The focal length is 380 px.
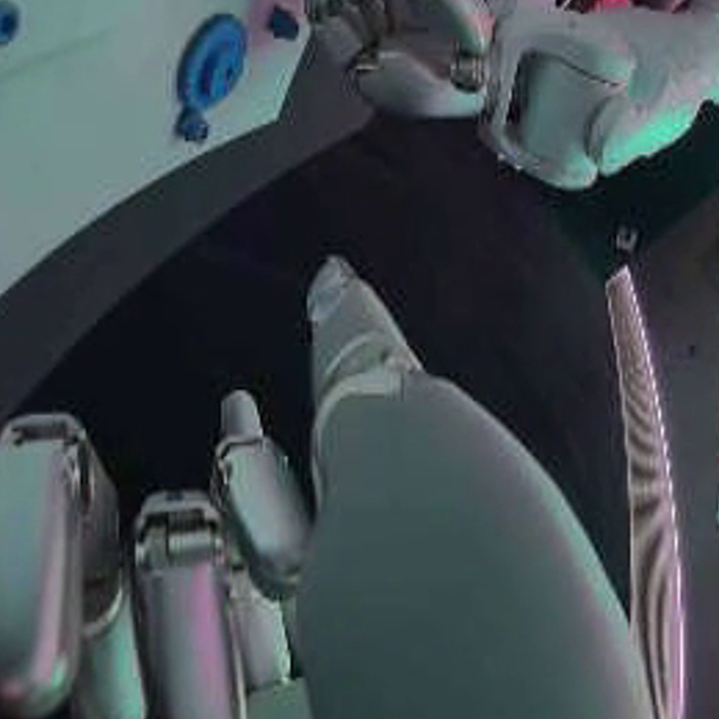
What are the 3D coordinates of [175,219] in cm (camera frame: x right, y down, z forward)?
(-18.0, -11.8, 34.5)

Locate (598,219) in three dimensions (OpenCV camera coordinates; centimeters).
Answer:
(172.8, -89.2, 241.6)

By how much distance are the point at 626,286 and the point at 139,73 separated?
117.50 inches

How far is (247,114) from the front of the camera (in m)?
0.337

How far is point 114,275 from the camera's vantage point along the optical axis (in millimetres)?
293

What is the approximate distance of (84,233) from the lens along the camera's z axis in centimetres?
22.7

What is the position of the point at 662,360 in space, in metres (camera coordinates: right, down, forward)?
(1.723, -0.081, 1.754)

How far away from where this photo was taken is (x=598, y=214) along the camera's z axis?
2409 millimetres

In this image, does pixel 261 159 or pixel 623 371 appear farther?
pixel 623 371

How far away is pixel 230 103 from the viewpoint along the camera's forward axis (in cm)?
29.9

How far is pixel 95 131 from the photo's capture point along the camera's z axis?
0.179 meters

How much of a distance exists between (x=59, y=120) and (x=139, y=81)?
0.057m

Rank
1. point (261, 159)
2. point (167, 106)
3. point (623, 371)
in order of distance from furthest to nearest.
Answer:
point (623, 371) → point (261, 159) → point (167, 106)

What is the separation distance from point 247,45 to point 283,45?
0.058 metres

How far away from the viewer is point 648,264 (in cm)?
230.6

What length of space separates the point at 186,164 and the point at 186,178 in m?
0.014

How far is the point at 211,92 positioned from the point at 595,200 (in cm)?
293.6

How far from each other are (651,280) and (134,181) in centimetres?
296.8

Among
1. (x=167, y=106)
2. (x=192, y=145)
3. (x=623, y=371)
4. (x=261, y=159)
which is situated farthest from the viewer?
(x=623, y=371)

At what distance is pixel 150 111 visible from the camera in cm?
21.5

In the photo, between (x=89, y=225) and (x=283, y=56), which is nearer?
(x=89, y=225)

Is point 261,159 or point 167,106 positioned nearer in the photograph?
point 167,106

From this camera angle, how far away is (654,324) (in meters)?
1.957
